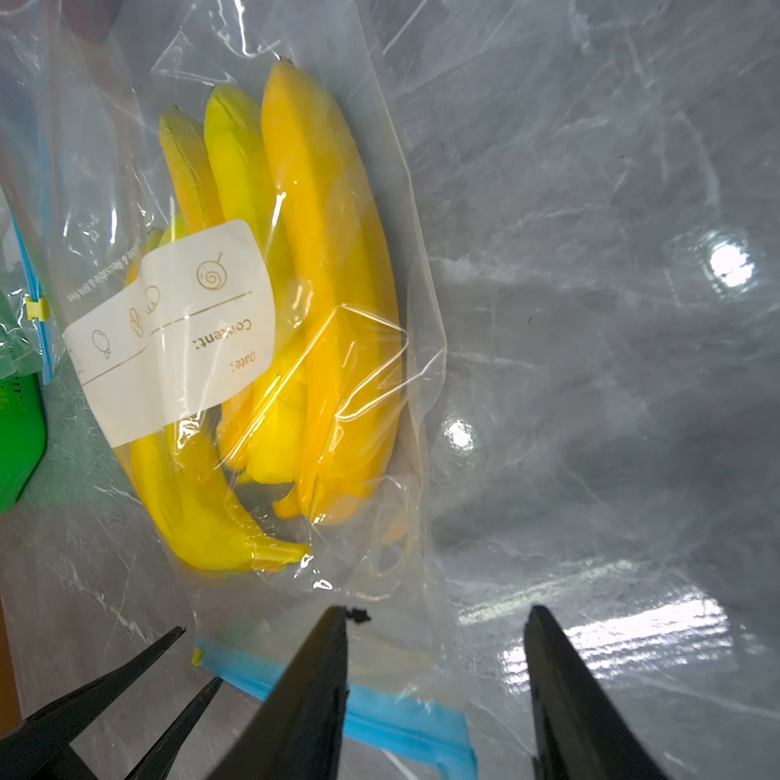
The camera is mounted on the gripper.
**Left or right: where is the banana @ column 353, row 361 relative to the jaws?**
Left!

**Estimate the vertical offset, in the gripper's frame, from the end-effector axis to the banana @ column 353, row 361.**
You'd move 0.9 inches up.

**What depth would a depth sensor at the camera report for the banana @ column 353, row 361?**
That's 6.2 inches.

